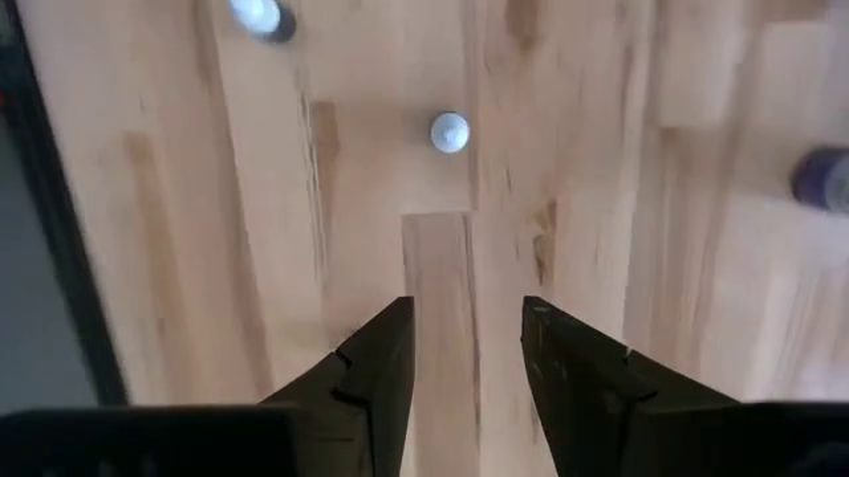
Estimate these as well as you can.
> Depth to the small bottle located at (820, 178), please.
230mm.
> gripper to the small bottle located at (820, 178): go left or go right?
Right.
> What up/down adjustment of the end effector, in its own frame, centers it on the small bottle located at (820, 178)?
Up: 7mm.
